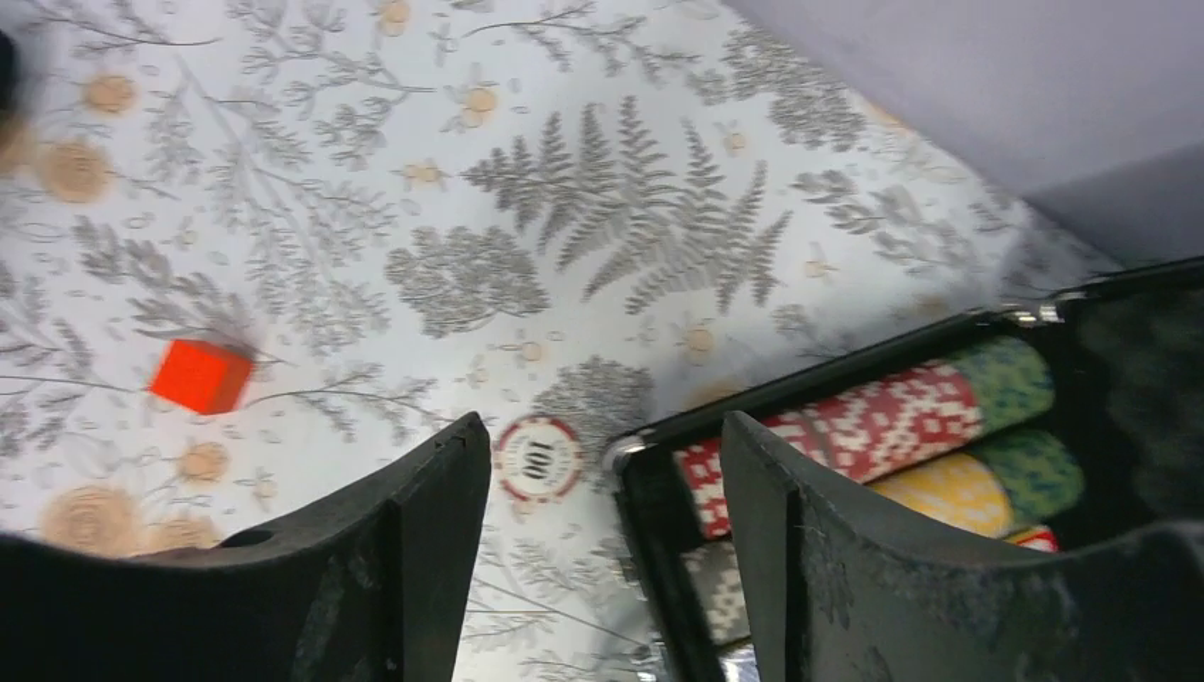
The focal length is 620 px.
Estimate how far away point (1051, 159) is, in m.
0.290
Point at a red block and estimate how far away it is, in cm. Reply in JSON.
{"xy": [202, 375], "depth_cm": 25.2}
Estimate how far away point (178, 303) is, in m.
0.276
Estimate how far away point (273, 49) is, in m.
0.284
